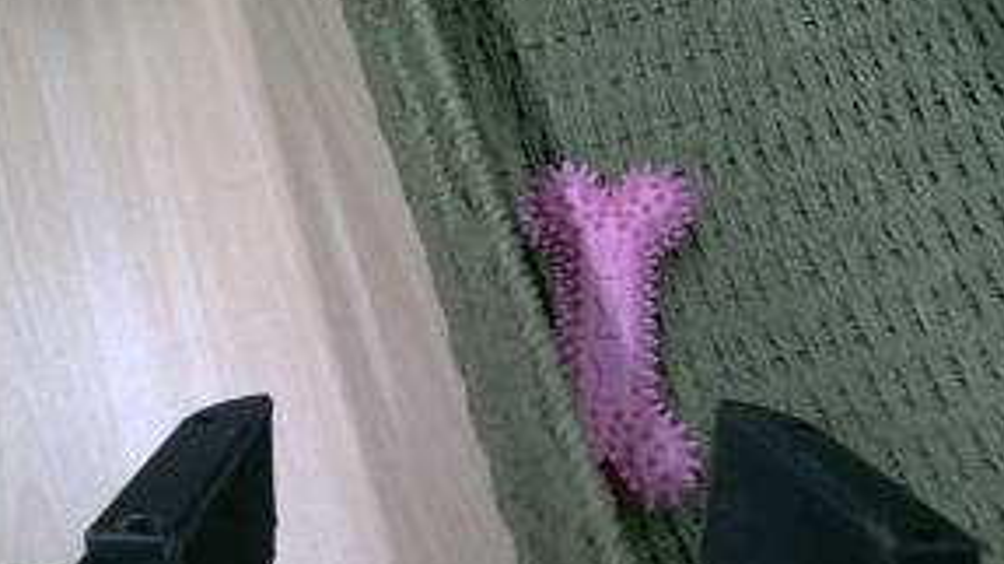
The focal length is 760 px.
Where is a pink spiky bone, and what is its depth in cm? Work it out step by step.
Location: (613, 331)
Endpoints: (608, 186), (612, 477)
Span in pixels = sqrt((612 - 608)^2 + (477 - 186)^2) = 291 px
Physical span ≈ 9.7 cm
Distance = focal length * physical span / span in pixels = 760 * 9.7 / 291 = 25.3 cm
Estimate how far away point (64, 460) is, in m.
0.28
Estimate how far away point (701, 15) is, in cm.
30.3
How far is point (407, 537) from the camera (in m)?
0.26
